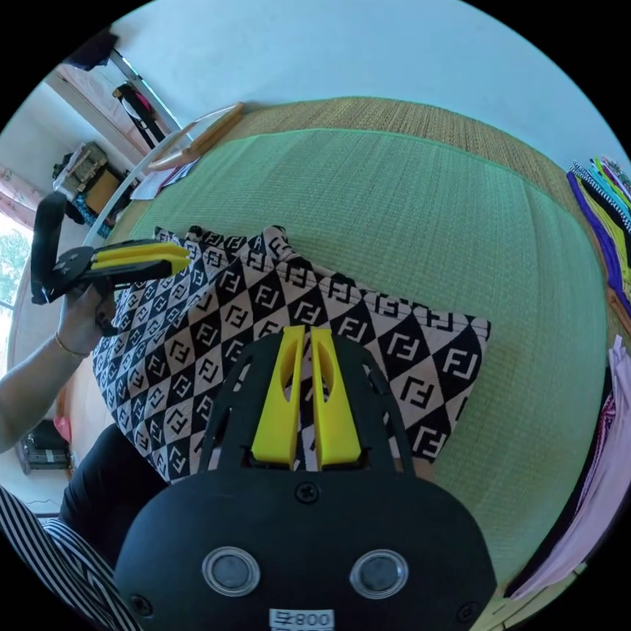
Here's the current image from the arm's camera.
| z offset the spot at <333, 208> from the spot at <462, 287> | 103 millimetres |
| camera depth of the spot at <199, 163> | 624 millimetres |
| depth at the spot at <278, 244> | 309 millimetres |
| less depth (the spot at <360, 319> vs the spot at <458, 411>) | the spot at <458, 411> |
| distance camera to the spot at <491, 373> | 210 millimetres |
